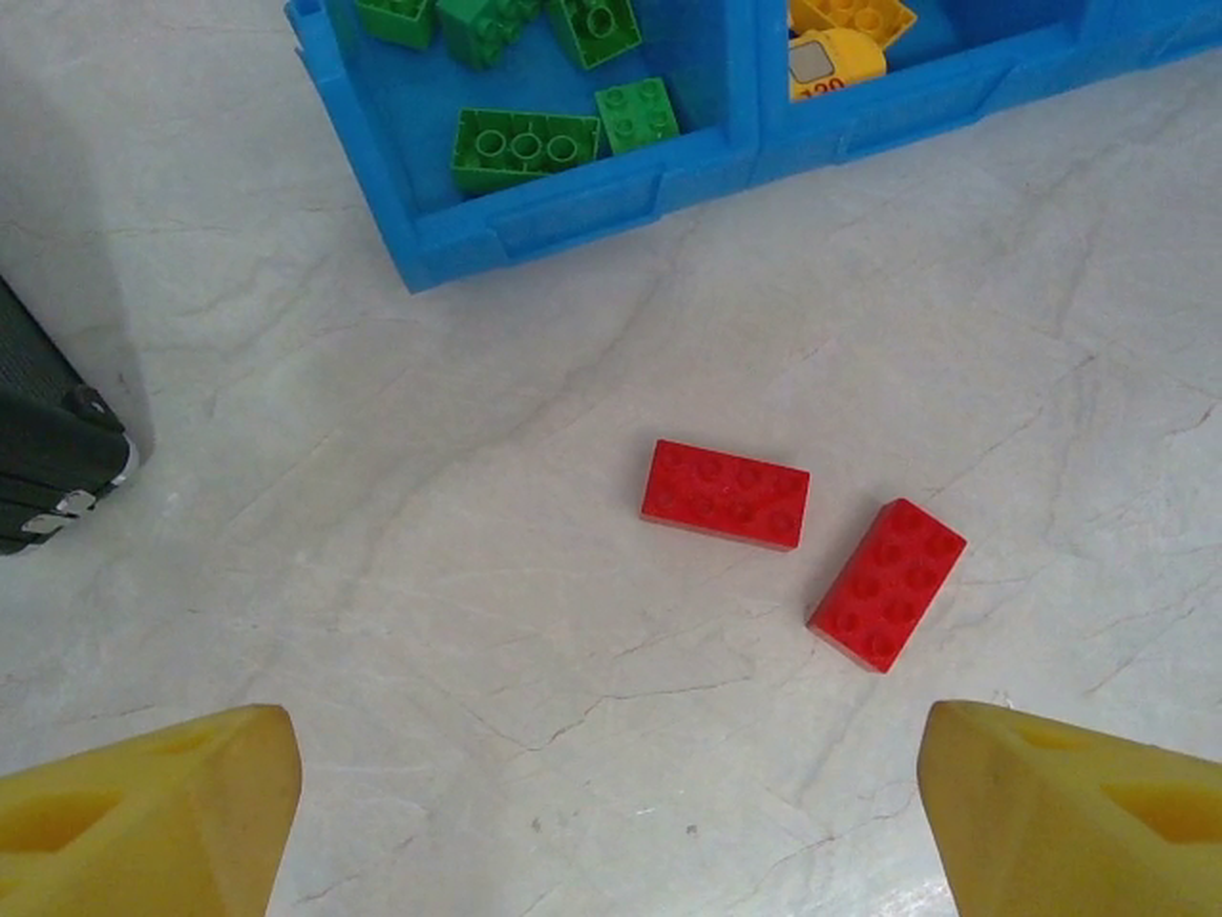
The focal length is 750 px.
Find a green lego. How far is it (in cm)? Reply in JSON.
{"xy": [638, 115], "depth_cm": 33.8}
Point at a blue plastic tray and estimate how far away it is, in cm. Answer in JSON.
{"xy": [974, 58], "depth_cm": 30.5}
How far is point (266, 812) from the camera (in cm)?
8.5
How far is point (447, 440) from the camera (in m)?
0.327
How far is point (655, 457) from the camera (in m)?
0.307
